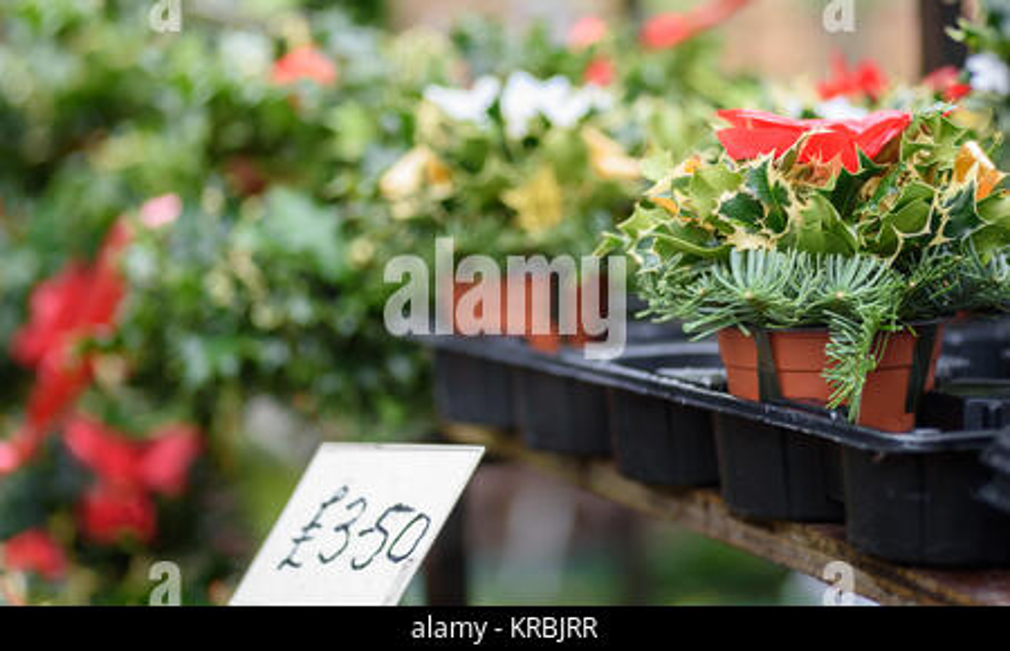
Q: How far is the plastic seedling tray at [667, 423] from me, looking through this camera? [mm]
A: 1177
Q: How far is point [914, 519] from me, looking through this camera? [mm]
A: 972
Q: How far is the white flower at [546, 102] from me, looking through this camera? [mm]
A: 1431
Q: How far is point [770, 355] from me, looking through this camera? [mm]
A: 1028
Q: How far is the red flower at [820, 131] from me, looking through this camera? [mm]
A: 1003
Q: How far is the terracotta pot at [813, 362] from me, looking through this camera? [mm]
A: 1012
